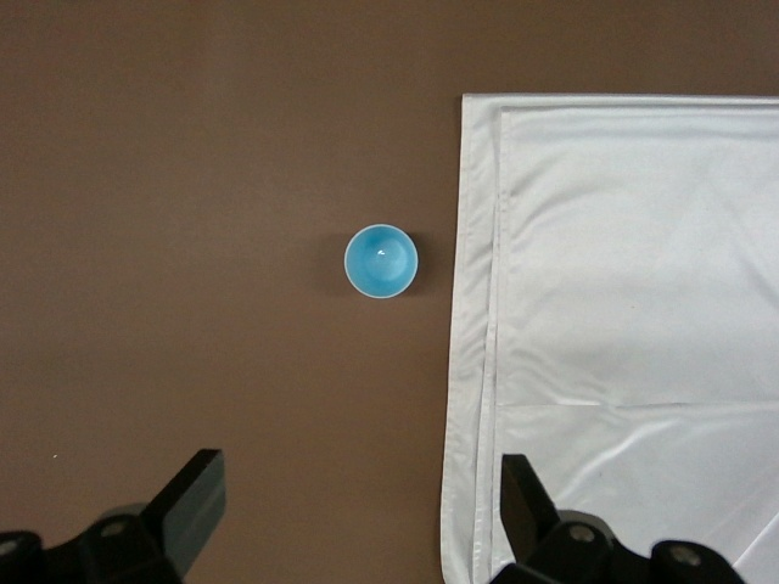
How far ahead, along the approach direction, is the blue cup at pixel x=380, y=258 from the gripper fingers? roughly 41.2cm
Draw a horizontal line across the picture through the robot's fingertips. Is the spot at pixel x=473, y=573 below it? yes
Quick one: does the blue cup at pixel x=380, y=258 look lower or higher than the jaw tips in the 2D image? higher
